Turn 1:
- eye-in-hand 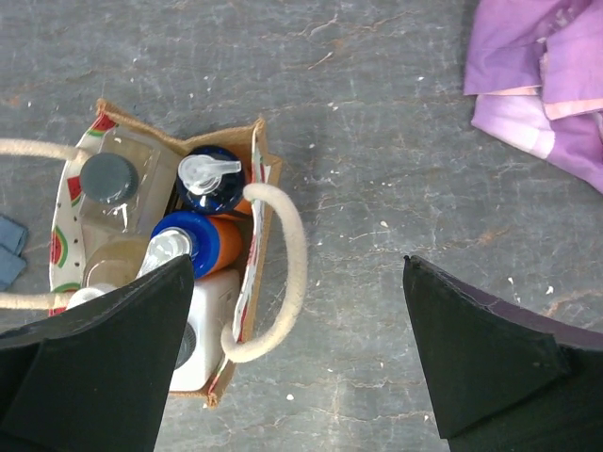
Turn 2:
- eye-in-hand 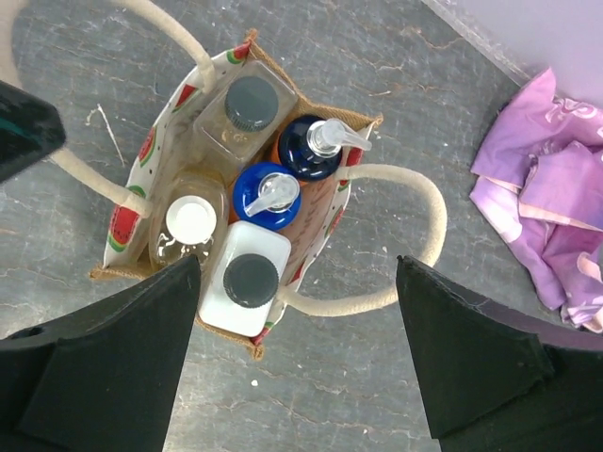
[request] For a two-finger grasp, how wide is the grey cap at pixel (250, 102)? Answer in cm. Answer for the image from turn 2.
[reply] roughly 3.6 cm
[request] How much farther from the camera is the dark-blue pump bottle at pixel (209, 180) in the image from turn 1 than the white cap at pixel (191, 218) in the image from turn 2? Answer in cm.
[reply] 4.0 cm
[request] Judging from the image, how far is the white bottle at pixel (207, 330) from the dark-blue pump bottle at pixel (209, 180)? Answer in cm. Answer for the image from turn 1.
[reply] roughly 10.8 cm
